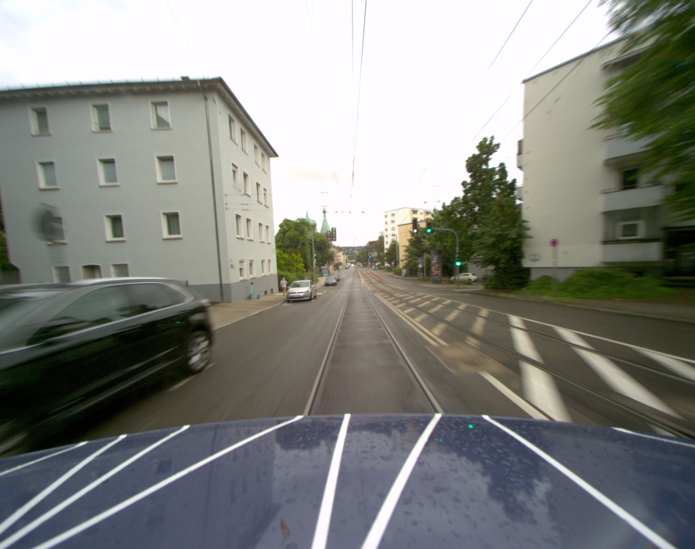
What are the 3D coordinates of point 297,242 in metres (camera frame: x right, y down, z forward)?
(-14.54, -9.09, 77.49)

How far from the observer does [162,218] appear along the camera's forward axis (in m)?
16.3

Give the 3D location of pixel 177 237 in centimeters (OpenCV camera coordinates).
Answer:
(-1045, -224, 1650)

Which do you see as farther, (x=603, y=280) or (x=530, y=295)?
(x=530, y=295)

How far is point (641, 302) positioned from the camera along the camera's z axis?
10974 mm

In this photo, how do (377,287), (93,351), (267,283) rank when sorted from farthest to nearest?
1. (377,287)
2. (267,283)
3. (93,351)

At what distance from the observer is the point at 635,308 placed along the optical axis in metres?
9.88

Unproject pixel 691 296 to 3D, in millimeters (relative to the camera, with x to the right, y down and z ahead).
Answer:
(14231, 910, 11106)

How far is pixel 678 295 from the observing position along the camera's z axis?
1152 centimetres

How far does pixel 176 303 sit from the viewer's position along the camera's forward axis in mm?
4470

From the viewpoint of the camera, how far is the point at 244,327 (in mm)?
9931

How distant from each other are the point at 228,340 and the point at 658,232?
20.4 meters

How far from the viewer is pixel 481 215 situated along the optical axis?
81.5 feet

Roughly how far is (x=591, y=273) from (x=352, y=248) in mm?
42421

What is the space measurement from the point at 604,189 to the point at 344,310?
16.5m

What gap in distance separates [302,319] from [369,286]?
80.3 feet

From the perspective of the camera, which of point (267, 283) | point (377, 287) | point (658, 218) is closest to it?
point (658, 218)

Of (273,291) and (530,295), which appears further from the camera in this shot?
(273,291)

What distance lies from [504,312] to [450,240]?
2641cm

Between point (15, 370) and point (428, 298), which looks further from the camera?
point (428, 298)

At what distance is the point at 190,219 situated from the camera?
638 inches

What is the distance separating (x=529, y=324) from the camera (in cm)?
809

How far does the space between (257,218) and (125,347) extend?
64.9ft
